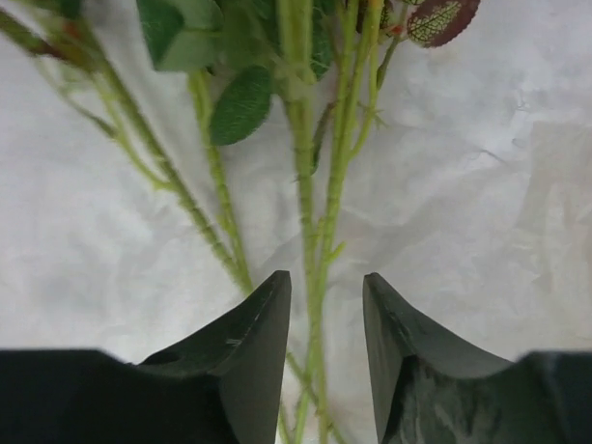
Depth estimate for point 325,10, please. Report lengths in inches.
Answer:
That's 6in.
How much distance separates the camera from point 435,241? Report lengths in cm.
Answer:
The camera is 21cm from point 435,241.
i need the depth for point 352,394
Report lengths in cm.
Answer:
The depth is 25cm.
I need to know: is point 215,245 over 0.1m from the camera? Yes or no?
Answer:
yes
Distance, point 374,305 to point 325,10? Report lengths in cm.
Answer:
Straight line: 11cm.
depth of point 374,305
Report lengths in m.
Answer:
About 0.12m from the camera.
